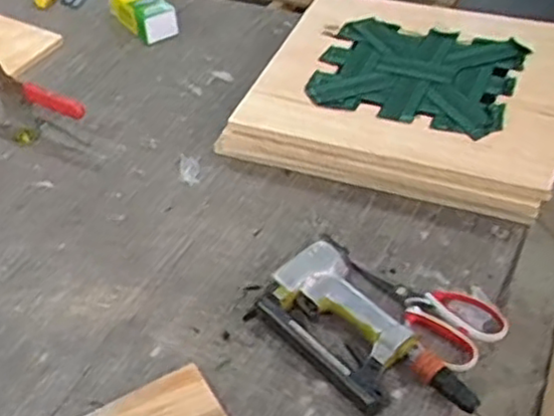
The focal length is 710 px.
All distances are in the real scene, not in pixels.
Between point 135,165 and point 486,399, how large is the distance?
2.577ft

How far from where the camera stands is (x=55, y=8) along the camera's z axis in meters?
1.360

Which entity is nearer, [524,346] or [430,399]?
[430,399]

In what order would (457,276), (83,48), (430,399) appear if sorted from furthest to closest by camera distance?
(83,48) > (457,276) > (430,399)

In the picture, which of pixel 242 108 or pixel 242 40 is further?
pixel 242 40

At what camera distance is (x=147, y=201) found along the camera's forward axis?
95.4cm

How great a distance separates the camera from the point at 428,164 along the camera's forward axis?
0.883m

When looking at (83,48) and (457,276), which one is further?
(83,48)

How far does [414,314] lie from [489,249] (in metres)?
0.136

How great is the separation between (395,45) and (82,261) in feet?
1.836

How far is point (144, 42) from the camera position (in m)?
1.252

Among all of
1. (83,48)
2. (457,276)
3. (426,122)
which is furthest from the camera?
(83,48)

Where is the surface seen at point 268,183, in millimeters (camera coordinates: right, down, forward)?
(-11, -33, 966)

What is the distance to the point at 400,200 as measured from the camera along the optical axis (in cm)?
92.9

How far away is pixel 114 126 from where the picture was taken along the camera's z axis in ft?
3.579

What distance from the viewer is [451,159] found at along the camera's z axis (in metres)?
0.884

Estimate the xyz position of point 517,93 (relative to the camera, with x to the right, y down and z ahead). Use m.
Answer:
(0.317, -0.150, 0.969)

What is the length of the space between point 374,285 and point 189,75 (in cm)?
55.5

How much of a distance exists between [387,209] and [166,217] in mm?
287

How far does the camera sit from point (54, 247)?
2.919ft

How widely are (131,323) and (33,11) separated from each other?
80.9 cm

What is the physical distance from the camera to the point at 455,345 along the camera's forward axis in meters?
0.760

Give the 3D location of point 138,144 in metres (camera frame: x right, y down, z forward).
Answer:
(-0.206, -0.094, 1.053)
